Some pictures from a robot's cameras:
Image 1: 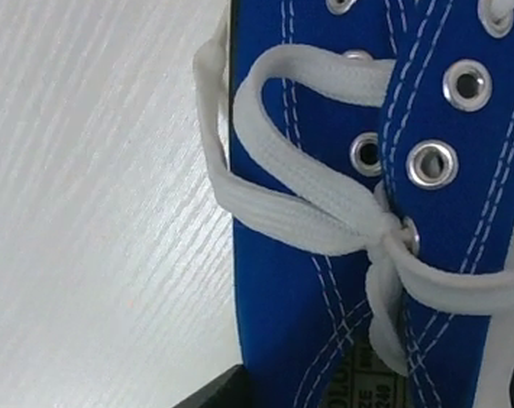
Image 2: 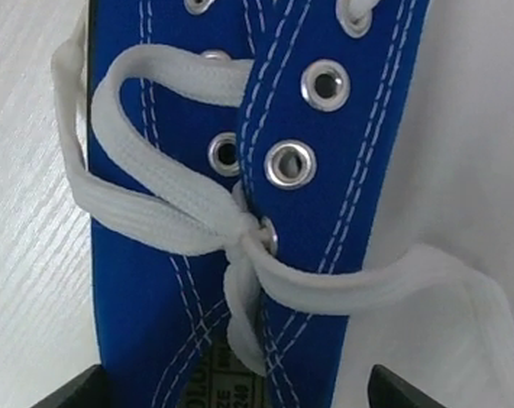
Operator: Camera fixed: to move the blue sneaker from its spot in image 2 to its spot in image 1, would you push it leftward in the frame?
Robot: no
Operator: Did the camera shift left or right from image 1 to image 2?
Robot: right
